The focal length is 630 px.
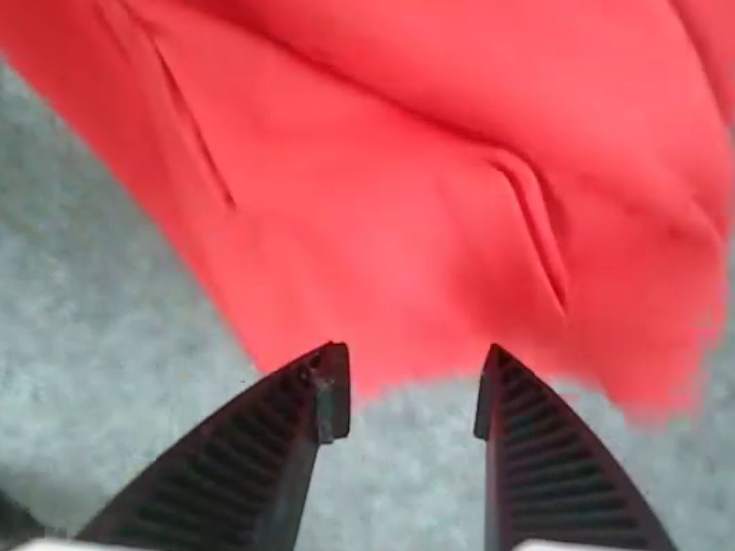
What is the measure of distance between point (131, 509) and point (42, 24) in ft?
0.434

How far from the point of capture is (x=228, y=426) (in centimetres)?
10.5

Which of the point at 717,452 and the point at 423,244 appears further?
the point at 717,452

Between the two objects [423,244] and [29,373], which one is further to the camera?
[29,373]

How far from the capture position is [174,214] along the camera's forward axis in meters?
0.185

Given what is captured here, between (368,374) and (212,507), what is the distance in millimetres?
122

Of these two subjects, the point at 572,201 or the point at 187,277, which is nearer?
the point at 572,201

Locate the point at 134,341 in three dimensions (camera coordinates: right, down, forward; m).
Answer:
(-0.075, 0.021, 0.207)

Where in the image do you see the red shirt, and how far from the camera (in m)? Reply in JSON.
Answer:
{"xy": [393, 150], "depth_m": 0.166}

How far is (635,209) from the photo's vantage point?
0.164 m

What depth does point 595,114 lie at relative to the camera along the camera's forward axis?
160 millimetres

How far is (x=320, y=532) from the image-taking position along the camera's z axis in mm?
244

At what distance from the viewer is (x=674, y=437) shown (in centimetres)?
21.2

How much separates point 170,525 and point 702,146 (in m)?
0.153

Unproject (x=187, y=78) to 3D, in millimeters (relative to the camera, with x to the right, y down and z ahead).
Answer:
(-47, -51, 164)

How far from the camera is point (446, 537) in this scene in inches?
9.52

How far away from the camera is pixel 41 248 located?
19.3 centimetres

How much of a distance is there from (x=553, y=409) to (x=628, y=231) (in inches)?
3.12
